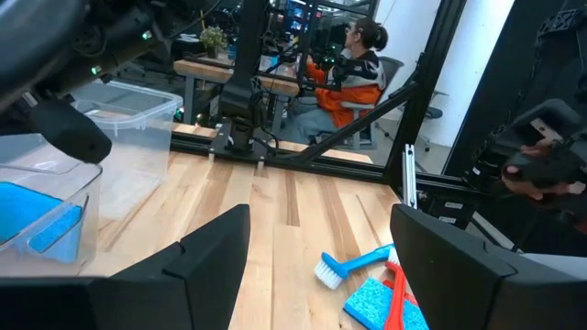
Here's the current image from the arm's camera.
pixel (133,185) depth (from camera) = 0.42 meters.
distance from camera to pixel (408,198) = 0.61 meters.
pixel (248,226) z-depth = 0.10 meters.
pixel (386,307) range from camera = 0.35 meters.
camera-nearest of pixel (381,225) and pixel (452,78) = Pixel (381,225).
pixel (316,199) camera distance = 0.57 meters.
